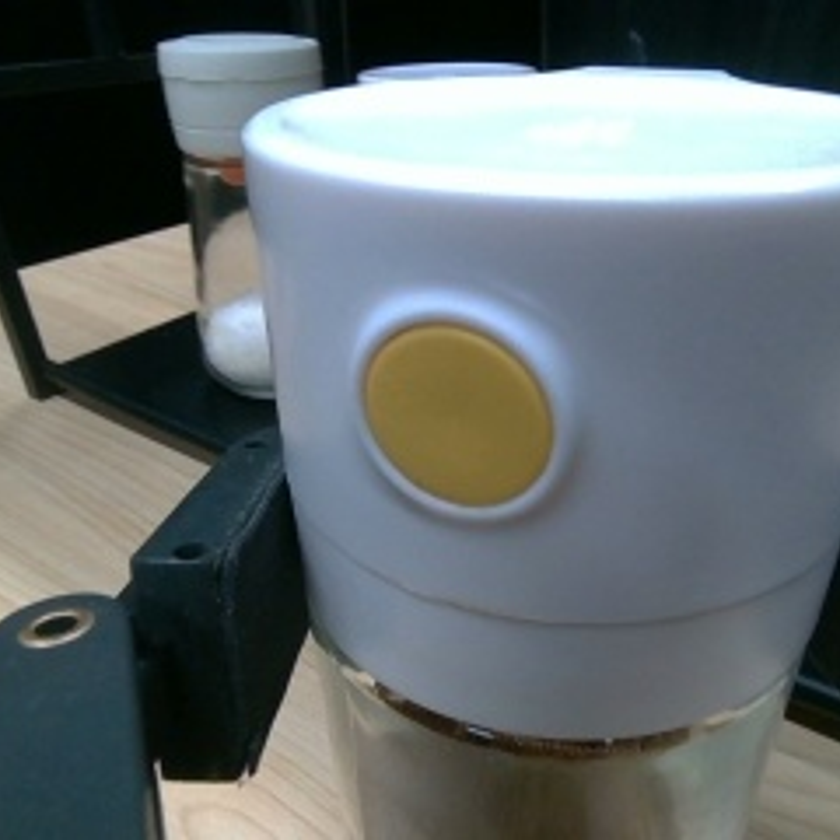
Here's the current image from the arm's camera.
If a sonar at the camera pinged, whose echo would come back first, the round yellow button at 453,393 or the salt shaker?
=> The round yellow button.
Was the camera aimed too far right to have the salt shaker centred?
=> Yes.
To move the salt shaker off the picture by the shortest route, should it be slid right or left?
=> Left.
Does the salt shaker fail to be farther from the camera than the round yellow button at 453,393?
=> No.
